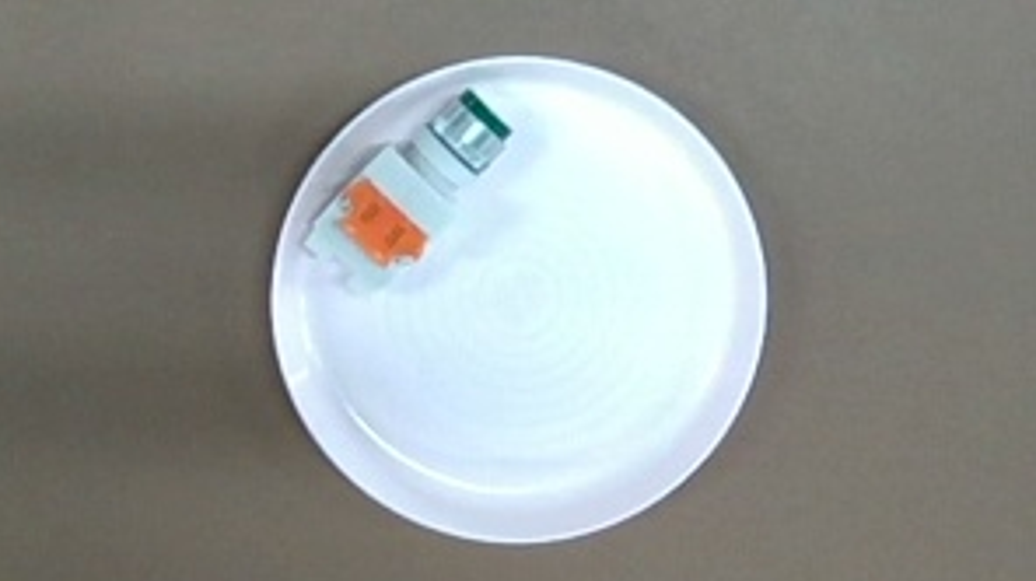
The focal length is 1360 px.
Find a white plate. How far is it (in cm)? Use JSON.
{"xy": [544, 372], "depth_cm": 51.9}
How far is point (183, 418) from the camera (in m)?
0.52
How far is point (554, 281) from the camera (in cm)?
51.6
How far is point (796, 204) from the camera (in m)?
0.52
